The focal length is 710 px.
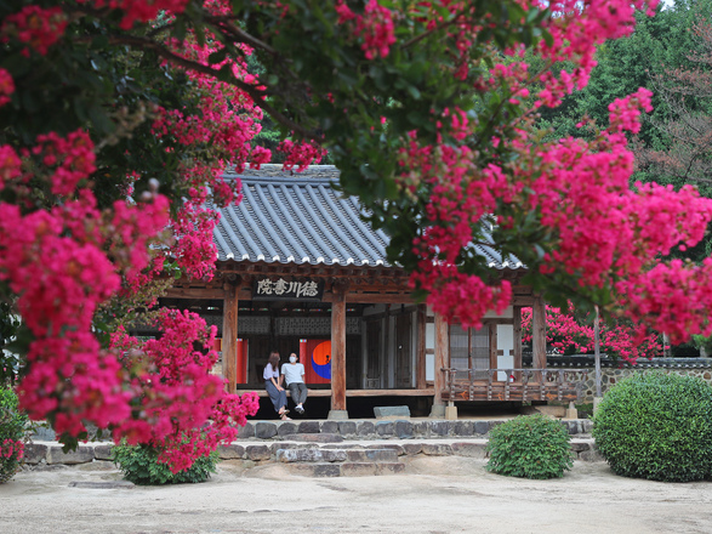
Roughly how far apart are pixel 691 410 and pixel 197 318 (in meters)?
9.15

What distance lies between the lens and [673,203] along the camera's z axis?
255 centimetres

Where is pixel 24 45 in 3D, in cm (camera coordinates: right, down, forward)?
(-103, -69, 222)

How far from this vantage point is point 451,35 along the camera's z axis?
2.51 m

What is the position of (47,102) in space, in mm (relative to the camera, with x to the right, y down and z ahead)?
(-974, -519, 2245)

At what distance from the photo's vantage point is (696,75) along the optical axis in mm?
22791

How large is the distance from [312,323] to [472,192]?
57.4ft

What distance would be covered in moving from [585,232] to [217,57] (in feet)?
5.75

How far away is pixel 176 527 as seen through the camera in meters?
7.14

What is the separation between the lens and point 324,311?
1959 cm

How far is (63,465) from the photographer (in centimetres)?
1212

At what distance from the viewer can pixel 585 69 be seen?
9.50ft

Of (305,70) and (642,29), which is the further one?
(642,29)

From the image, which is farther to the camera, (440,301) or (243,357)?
(243,357)

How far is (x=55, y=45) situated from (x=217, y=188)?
5.76 ft

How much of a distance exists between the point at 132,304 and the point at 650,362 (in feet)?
63.1

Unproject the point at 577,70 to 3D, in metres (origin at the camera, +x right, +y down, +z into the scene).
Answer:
(0.92, -0.81, 2.96)

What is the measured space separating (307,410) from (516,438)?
25.9ft

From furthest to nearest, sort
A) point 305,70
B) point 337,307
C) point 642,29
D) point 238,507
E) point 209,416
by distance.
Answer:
point 642,29 > point 337,307 > point 238,507 > point 209,416 > point 305,70

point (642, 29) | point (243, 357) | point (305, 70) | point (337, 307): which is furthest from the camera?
point (642, 29)

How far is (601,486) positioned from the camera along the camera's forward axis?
35.5ft

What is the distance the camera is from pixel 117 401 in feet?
5.85

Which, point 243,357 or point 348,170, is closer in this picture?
point 348,170
